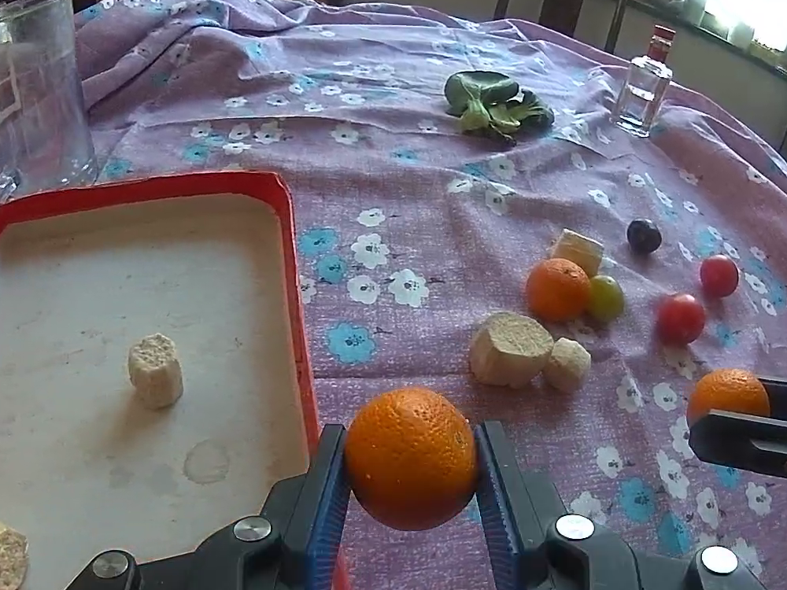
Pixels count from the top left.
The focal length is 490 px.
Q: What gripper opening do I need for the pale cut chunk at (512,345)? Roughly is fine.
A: The pale cut chunk at (512,345) has a width of 3 cm.
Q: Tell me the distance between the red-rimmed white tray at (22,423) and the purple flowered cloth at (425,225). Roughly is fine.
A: The straight-line distance between the red-rimmed white tray at (22,423) and the purple flowered cloth at (425,225) is 26 cm.
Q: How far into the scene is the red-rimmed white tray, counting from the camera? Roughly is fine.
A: From the lens, the red-rimmed white tray is about 17 cm away.
